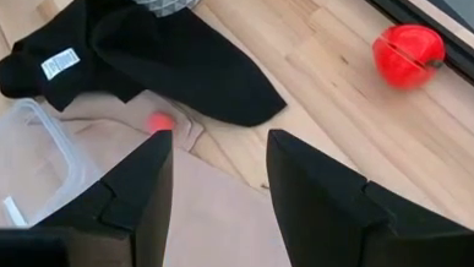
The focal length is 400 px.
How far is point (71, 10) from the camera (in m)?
0.523
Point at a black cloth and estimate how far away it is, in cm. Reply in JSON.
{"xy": [164, 55], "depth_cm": 46.7}
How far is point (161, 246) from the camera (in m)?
0.085
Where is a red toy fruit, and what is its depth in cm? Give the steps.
Location: (409, 45)
Endpoints: (384, 78), (431, 30)
Size in the image = √((431 - 384)² + (78 - 30)²) = 67 px
Physical size ≈ 5.8 cm
Distance from the camera = focal length · physical size / size in the image = 400 · 5.8 / 67 = 34.6 cm
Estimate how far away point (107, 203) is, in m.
0.065
